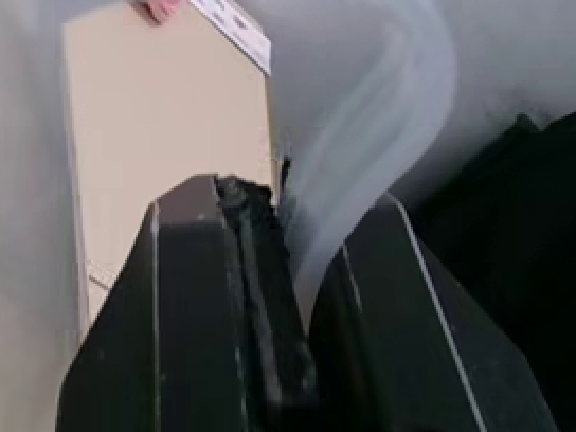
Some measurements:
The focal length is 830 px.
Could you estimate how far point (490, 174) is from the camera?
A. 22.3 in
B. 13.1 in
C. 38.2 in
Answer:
C
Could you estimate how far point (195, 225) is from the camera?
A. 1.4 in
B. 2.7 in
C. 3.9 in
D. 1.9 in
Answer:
B
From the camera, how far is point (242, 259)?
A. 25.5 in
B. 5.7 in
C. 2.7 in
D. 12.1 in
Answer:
C
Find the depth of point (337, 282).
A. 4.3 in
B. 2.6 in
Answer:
B
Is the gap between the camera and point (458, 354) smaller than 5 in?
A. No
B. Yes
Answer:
B
